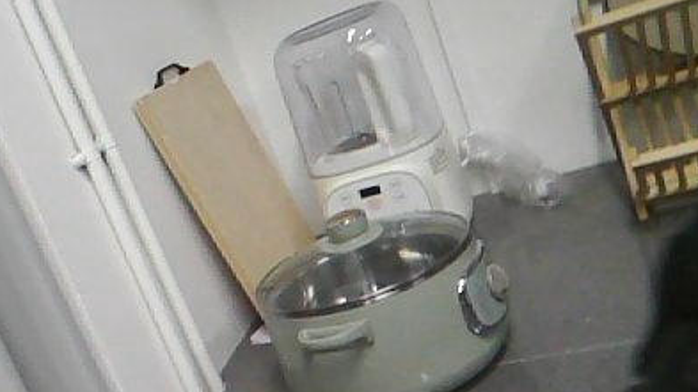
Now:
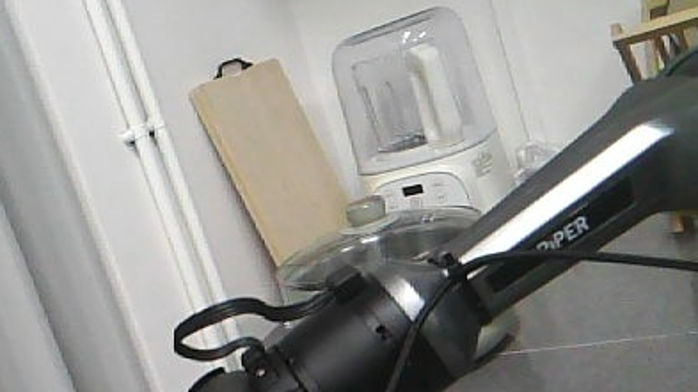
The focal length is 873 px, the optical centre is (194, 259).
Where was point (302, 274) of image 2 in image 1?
[279, 294]
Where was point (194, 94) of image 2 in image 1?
[138, 107]
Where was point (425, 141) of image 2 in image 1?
[375, 139]
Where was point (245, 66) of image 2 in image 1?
[183, 71]
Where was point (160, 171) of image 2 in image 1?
[114, 194]
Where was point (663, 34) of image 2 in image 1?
[624, 25]
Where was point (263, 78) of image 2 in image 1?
[202, 83]
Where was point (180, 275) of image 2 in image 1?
[143, 305]
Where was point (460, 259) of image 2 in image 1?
moved
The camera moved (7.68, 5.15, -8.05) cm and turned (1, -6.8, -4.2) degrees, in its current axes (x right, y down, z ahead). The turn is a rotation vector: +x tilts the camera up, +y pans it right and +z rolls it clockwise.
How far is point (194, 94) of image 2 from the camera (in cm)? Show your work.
Match in image 1: (138, 107)
Lens distortion: small
Corrected for the turn = (138, 107) rotated by (-1, 6.8, 4.2) degrees = (252, 123)
Disparity in x = 252 - 194 = 58 px
Pixels from centre = 252 - 194 = 58 px
Depth = (focal length × move right - pixels from centre × move ahead) / disparity = (873 × 7.68 - 58 × (-8.05)) / 58 = (6704.64 - (-466.9)) / 58 = 7171.54 / 58 = 123.6 cm
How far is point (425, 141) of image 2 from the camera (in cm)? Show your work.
Match in image 1: (375, 139)
Lens distortion: small
Corrected for the turn = (375, 139) rotated by (-1, 6.8, 4.2) degrees = (494, 169)
Disparity in x = 494 - 425 = 69 px
Pixels from centre = 494 - 194 = 300 px
Depth = (focal length × move right - pixels from centre × move ahead) / disparity = (873 × 7.68 - 300 × (-8.05)) / 69 = (6704.64 - (-2415)) / 69 = 9119.64 / 69 = 132.2 cm
